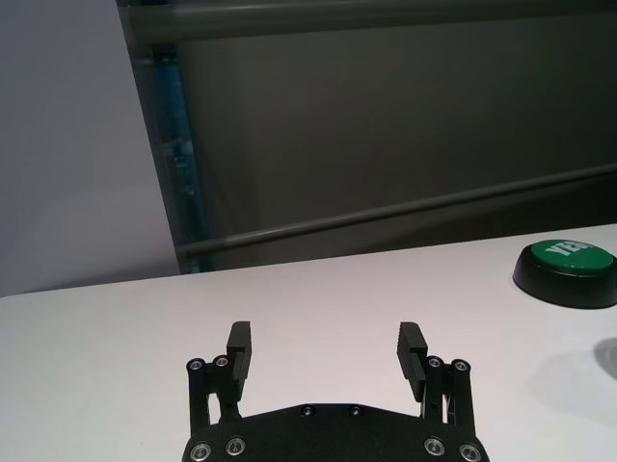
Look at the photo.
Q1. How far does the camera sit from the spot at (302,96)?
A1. About 81.7 cm

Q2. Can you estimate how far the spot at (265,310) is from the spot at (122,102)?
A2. About 27.0 cm

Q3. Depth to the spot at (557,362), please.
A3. About 27.0 cm

